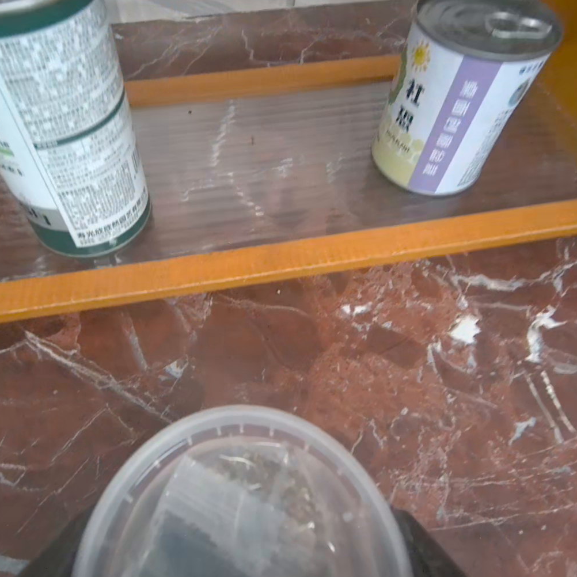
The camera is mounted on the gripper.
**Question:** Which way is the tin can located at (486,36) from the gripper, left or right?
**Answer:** right

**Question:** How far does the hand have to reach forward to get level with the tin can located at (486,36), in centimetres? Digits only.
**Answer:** 17

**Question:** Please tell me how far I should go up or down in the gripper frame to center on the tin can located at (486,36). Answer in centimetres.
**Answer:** 12 up

